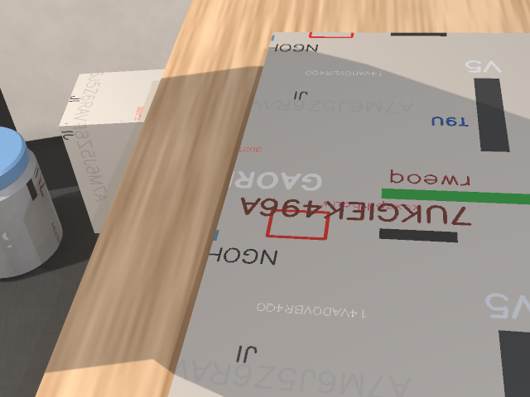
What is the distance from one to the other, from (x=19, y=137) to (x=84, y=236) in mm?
107

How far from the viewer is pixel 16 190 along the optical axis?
0.554m

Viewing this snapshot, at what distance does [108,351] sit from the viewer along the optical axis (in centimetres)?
23.0

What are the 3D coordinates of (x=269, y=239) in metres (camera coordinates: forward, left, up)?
(0.246, -0.002, -0.014)

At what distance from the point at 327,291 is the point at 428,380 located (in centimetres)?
4.2

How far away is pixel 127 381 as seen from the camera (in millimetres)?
221

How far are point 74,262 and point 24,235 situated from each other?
0.169 ft

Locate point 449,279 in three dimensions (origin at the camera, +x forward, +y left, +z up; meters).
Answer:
(0.226, -0.057, -0.025)

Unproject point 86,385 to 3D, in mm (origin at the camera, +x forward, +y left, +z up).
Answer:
(221, 54, -56)

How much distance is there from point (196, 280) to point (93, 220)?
282 mm

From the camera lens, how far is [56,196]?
2.216 feet

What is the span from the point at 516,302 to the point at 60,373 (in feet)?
0.459

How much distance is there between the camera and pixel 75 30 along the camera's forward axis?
1698 millimetres

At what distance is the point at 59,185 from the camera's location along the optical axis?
5.694 ft

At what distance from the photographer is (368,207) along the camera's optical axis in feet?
0.831

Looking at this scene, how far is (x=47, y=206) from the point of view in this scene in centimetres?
59.5

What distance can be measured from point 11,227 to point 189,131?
304 millimetres

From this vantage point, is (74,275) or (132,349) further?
(74,275)

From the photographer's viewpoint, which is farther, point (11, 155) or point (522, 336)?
point (11, 155)

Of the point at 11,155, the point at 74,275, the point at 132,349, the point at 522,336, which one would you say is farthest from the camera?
the point at 74,275

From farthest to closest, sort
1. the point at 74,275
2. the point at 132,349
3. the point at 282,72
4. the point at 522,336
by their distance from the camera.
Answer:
1. the point at 74,275
2. the point at 282,72
3. the point at 132,349
4. the point at 522,336

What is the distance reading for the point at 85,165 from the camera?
0.480 m

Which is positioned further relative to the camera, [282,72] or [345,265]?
[282,72]
